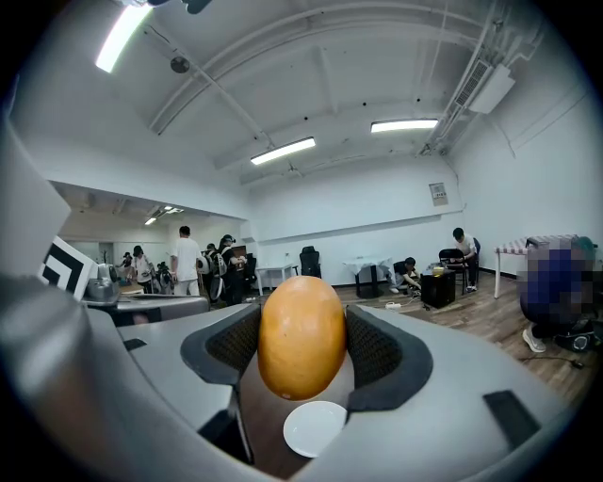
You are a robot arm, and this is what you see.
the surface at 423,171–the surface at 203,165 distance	539 centimeters
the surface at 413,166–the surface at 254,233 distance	485 centimeters
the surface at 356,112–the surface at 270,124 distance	166 centimeters
